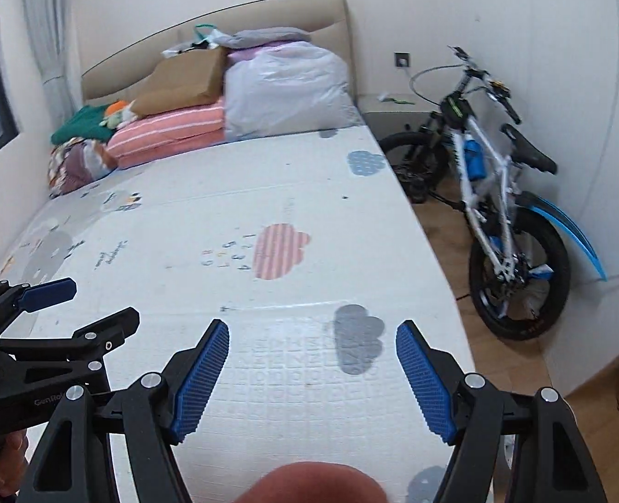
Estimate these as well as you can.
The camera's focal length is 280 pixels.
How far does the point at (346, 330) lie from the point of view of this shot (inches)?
around 15.4 inches
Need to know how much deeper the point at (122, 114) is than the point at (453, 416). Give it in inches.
around 38.6 inches
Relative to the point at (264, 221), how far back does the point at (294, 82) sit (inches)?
around 10.4 inches
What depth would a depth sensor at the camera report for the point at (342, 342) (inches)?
around 14.9 inches
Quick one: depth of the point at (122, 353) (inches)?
around 15.7 inches
